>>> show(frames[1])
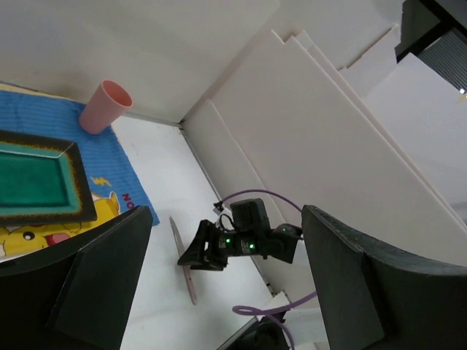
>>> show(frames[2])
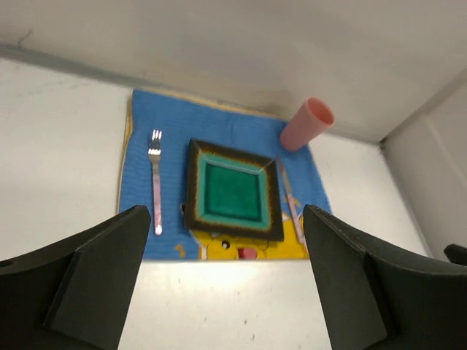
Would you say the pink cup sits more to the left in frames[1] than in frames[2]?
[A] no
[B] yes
B
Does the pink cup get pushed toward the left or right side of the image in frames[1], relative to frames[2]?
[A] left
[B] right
A
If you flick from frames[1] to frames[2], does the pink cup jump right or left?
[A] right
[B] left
A
